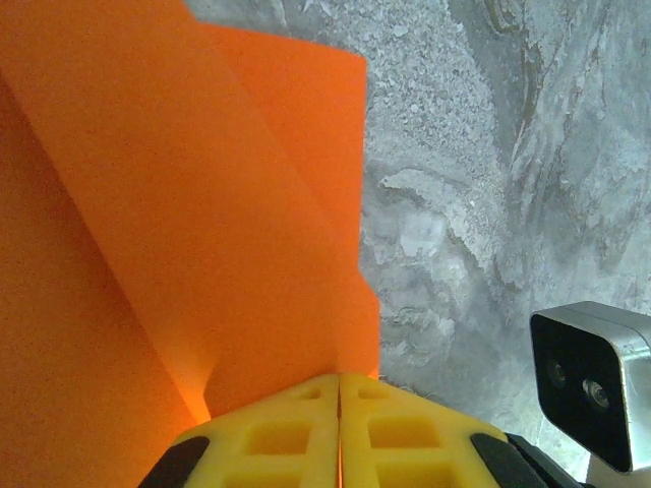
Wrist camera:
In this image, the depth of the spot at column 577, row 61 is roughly nineteen centimetres.
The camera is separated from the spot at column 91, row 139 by five centimetres.
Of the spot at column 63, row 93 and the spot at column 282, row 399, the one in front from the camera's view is the spot at column 63, row 93.
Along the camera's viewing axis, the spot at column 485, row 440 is six centimetres out.
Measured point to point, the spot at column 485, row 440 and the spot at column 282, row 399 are four centimetres apart.
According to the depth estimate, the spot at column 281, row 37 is eight centimetres from the camera.
